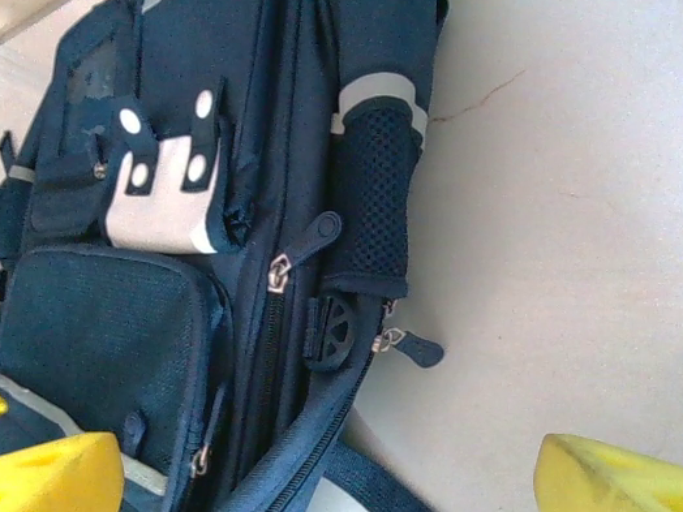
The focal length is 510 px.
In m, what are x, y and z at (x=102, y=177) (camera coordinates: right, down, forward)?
(-0.146, -0.048, 0.307)

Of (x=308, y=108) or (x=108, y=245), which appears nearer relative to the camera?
(x=308, y=108)

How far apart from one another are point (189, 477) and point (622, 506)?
0.617 ft

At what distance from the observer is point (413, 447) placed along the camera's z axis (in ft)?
0.792

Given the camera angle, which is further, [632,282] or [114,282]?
[114,282]

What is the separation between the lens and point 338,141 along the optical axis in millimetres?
220

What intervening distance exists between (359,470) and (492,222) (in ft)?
0.449

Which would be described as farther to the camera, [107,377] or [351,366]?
[107,377]

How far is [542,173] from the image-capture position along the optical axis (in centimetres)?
23.4

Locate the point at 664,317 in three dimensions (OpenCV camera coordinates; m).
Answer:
(0.123, 0.023, 0.197)

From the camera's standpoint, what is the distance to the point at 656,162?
0.689ft

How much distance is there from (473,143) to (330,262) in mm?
102

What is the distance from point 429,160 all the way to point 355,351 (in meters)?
0.116

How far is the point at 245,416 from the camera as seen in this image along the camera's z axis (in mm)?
218

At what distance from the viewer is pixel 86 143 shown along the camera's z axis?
1.098 ft

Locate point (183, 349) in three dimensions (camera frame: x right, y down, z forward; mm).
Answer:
(-71, 42, 224)

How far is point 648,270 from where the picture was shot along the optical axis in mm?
204

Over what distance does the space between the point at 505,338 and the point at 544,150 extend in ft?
0.284

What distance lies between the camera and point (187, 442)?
21.3cm

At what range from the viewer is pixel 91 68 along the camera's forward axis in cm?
36.4

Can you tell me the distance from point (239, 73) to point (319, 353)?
5.34 inches
